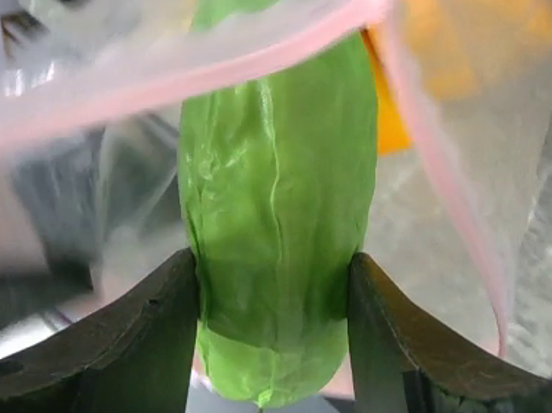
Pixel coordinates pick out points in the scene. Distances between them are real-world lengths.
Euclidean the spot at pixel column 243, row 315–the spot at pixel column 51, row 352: 5.6 centimeters
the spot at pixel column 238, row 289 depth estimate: 12.9 centimeters
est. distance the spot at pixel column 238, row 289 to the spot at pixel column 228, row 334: 1.5 centimeters
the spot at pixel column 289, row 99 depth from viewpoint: 11.0 centimeters
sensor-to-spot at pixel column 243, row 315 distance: 13.2 centimeters
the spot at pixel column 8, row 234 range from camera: 12.2 centimeters
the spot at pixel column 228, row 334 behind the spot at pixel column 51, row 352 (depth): 5.5 centimeters
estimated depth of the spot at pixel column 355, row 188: 12.7 centimeters
